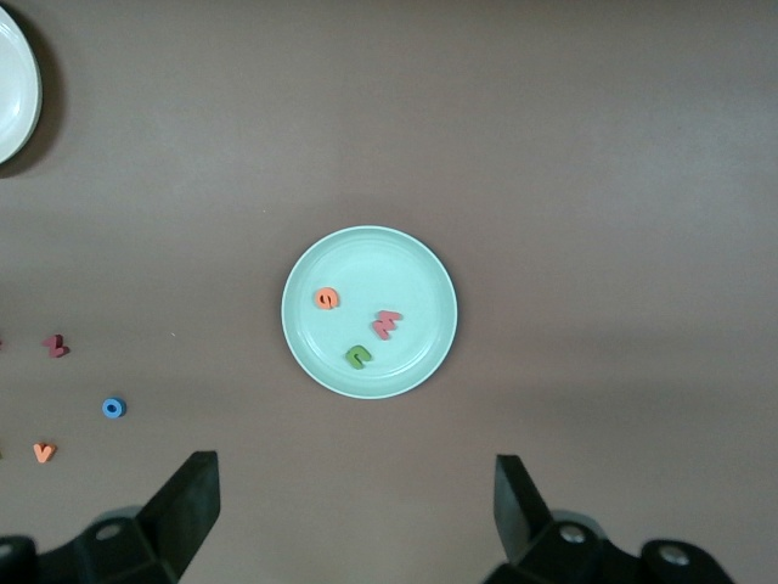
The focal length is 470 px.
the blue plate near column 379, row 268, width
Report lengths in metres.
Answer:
0.197
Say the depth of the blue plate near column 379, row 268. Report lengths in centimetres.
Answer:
54.2
